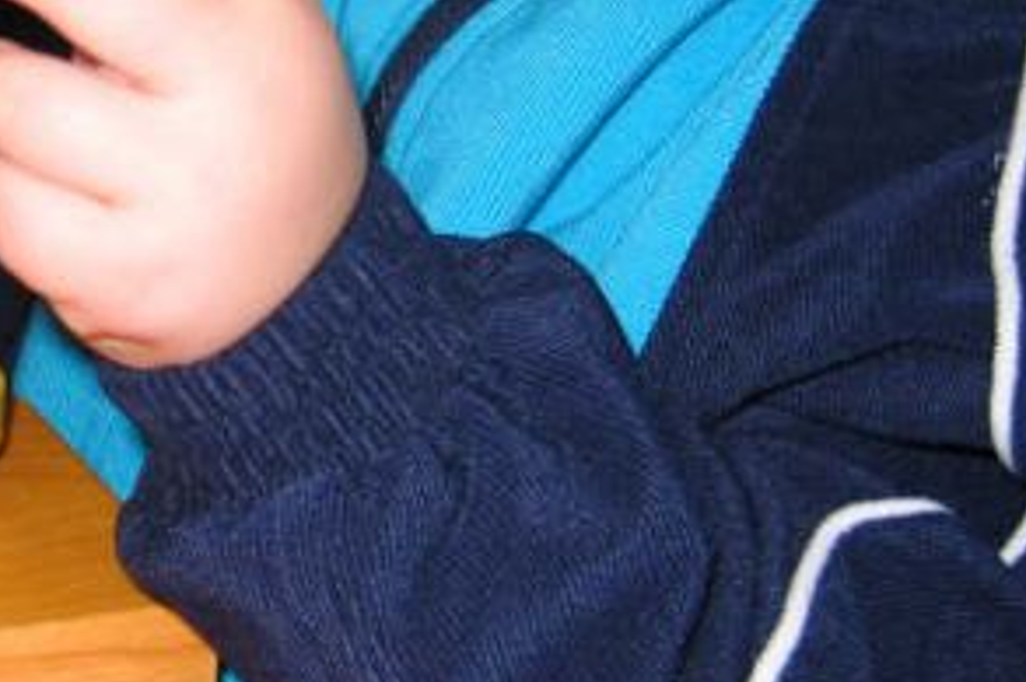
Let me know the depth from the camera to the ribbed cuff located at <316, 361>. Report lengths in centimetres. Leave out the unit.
67.2
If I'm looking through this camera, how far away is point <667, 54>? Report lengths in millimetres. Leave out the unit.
792
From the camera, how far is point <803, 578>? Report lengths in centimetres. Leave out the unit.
69.4
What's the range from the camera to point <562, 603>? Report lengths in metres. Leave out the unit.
0.677
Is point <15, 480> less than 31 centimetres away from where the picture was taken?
no
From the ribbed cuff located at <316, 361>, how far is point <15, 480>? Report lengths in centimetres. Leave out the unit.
12.1
